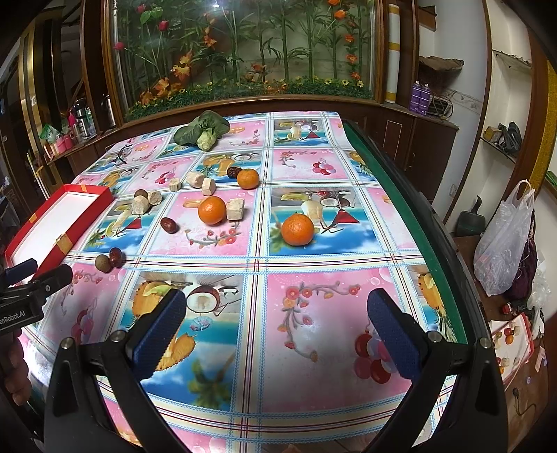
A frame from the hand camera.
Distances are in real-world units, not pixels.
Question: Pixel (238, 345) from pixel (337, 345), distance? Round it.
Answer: ~8cm

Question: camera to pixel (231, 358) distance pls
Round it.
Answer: ~14cm

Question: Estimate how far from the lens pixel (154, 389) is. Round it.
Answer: ~11cm

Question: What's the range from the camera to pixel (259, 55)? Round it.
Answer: ~95cm

